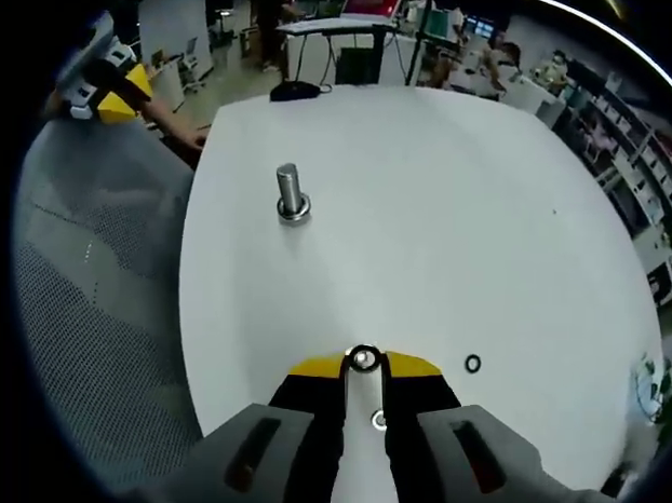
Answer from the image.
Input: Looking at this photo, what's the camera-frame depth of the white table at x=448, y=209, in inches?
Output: About 10.5 inches
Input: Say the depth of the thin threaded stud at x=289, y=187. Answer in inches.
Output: About 8.3 inches
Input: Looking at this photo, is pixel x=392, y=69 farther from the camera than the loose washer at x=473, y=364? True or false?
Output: True
